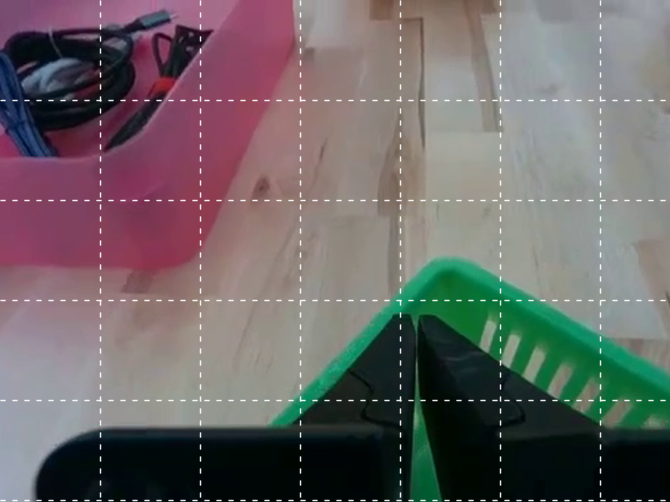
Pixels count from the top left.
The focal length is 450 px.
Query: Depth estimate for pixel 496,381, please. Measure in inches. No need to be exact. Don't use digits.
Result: three inches
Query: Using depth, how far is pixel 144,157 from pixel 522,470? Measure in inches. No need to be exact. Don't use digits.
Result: nine inches
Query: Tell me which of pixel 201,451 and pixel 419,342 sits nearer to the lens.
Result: pixel 201,451
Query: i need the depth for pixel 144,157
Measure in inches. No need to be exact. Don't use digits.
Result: nine inches
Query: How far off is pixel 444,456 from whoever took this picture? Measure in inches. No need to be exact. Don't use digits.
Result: three inches
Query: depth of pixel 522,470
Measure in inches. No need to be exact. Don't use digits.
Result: two inches
